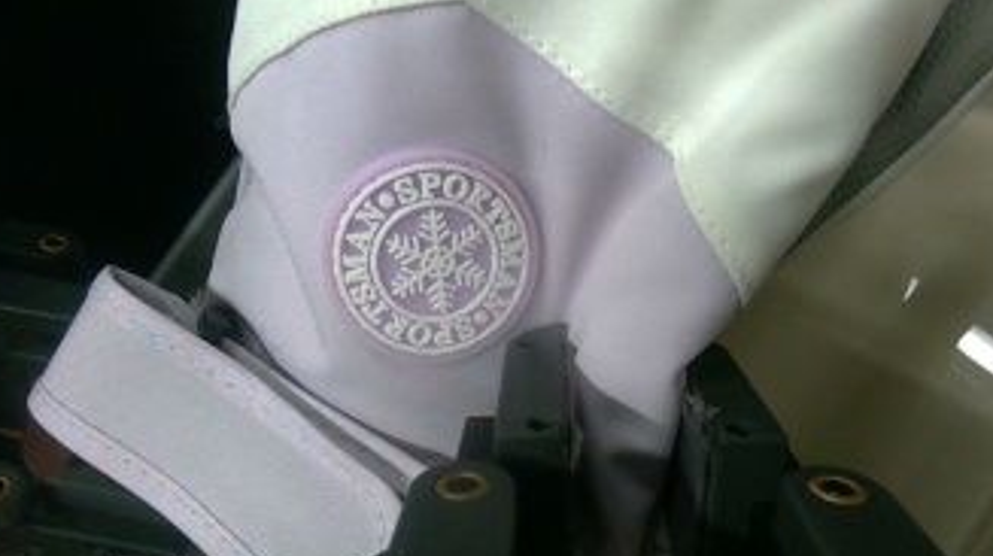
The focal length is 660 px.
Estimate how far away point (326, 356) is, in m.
0.092
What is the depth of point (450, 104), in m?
0.082
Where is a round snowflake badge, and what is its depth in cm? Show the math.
Location: (432, 253)
Edges: (329, 253), (535, 253)
Size in pixels = 535 - 329 = 206 px
True size ≈ 2.7 cm
Distance = focal length * true size / size in pixels = 660 * 2.7 / 206 = 8.7 cm
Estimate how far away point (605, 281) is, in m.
0.084
